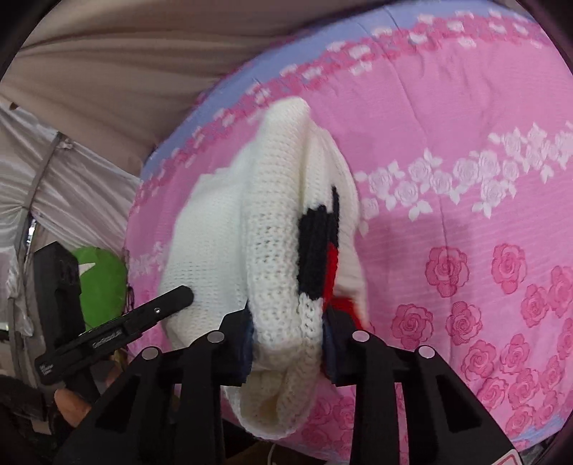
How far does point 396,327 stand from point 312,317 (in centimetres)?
9.4

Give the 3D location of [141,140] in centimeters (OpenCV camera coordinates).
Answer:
(-60.7, -42.0, 70.2)

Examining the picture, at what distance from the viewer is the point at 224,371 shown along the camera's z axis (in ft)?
0.217

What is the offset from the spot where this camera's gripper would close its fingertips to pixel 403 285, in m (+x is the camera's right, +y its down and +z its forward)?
(0.088, -0.002, 0.023)

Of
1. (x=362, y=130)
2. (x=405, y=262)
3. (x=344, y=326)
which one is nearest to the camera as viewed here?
(x=344, y=326)

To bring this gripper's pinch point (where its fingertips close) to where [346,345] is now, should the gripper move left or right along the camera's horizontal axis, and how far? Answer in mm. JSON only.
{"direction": "right", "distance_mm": 22}

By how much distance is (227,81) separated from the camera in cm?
50.8

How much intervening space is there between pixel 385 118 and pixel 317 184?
0.153 m

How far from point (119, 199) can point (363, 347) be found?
94.6 cm

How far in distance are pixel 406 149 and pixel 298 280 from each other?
167 mm

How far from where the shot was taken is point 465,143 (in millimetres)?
139

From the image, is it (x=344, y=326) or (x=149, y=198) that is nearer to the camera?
(x=344, y=326)

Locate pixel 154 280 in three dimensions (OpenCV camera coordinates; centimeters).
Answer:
(-27.9, 8.2, 39.9)

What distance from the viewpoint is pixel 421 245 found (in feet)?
0.495

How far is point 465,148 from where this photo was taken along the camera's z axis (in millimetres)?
139

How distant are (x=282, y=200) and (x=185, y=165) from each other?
446mm

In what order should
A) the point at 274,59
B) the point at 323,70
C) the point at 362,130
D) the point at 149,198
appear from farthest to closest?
the point at 149,198 > the point at 274,59 > the point at 323,70 > the point at 362,130

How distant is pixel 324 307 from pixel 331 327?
0.043 ft

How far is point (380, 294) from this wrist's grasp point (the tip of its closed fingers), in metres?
0.079

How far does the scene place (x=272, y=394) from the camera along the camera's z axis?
10.0cm

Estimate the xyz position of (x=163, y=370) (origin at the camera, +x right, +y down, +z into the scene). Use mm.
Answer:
(-45, 47, 61)

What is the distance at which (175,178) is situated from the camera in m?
0.466

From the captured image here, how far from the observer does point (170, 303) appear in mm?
165

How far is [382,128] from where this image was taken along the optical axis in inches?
7.66

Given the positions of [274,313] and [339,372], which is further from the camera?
[274,313]

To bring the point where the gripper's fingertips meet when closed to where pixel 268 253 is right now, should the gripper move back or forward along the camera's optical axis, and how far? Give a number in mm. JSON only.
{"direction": "back", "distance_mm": 30}
